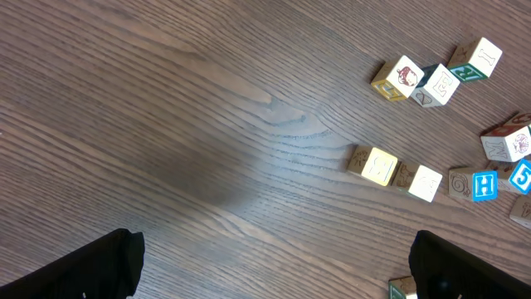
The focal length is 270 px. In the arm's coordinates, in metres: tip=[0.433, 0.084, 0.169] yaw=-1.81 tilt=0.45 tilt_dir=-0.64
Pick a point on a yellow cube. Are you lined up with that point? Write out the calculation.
Yellow cube: pixel (375, 164)
Going straight down, the gripper lands at: (233, 176)
Error right in the image ≈ 0.135 m
Error up in the image ≈ 0.013 m
Image right, in the arm's axes = (cos(yaw), sin(yaw)) = (cos(-1.81), sin(-1.81)) = (-0.237, -0.972)
Image up, in the arm's axes = (-sin(yaw), cos(yaw)) = (0.972, -0.237)
Move = error right * image right + error up * image up = 0.135 * (-0.237, -0.972) + 0.013 * (0.972, -0.237) = (-0.019, -0.134) m
New position = tip + move = (0.433, 0.084) + (-0.019, -0.134) = (0.414, -0.050) m
Length of the move = sqrt((-0.019)^2 + (-0.134)^2) = 0.135 m
Lined up (within 0.02 m)? 0.135 >= 0.02, so no
